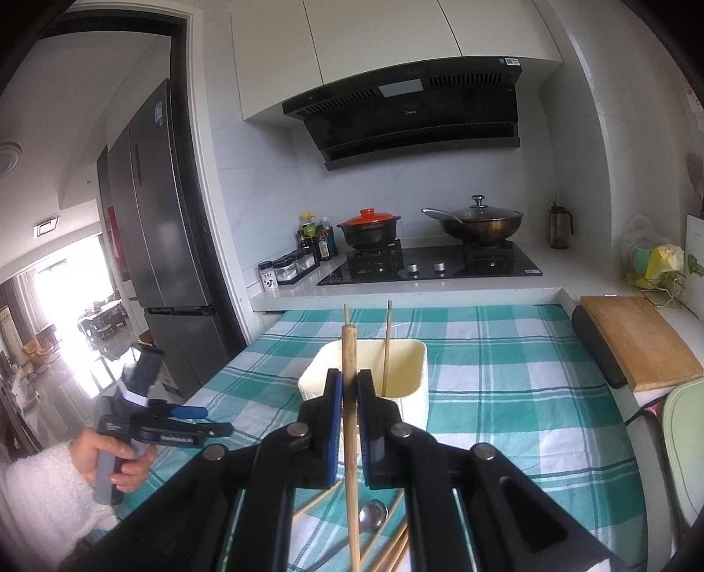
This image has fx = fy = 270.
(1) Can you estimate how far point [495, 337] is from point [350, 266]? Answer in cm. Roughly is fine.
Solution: 63
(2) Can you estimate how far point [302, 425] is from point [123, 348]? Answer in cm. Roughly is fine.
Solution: 503
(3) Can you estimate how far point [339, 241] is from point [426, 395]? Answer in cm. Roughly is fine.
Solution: 112
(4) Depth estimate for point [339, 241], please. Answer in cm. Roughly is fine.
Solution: 136
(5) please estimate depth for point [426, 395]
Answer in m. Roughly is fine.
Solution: 0.34
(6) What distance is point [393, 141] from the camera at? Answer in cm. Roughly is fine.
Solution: 99
